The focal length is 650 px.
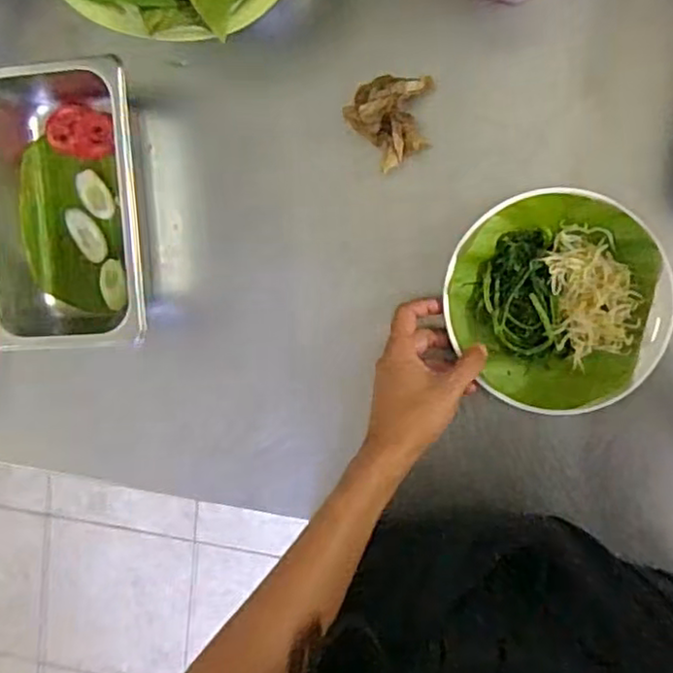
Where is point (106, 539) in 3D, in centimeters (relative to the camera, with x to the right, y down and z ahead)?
(-55.0, 48.8, 174.9)

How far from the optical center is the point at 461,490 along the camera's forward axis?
1.986 ft

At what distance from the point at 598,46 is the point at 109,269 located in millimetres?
508

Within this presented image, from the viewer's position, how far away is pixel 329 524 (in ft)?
1.58

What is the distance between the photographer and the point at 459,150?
1.866 feet

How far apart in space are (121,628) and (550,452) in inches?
58.13

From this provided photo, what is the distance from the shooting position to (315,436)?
63.8cm

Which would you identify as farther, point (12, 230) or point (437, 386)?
point (12, 230)

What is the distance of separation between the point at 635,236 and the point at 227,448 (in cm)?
43.4

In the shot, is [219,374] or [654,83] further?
[219,374]

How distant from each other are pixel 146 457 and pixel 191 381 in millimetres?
89

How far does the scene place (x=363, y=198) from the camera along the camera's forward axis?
0.59 metres

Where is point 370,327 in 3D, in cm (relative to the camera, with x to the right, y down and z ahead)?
(3.5, -1.0, 60.7)

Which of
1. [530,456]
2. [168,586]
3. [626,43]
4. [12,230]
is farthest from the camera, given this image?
[168,586]

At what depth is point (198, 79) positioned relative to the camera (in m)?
0.63

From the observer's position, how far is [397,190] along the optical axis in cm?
58.6

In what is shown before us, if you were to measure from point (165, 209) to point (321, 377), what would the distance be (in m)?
0.23

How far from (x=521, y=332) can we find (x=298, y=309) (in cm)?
21.0

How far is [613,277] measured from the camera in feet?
1.77

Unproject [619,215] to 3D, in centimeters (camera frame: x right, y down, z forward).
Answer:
(24.5, -10.5, 53.0)

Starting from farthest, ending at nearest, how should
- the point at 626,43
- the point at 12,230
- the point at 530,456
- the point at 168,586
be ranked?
the point at 168,586, the point at 12,230, the point at 530,456, the point at 626,43

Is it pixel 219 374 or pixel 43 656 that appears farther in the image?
pixel 43 656

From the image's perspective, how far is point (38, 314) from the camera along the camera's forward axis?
2.267 ft
